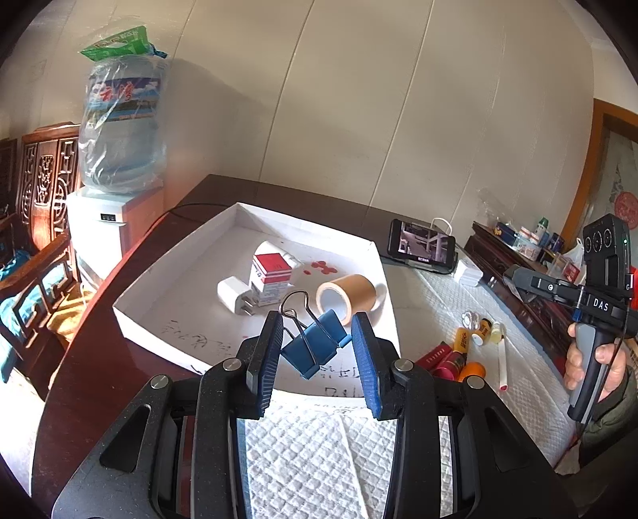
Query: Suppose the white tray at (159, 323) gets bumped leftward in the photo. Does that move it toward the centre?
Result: no
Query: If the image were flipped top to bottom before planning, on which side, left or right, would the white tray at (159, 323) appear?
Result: left
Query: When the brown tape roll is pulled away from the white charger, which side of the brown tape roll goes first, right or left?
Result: right
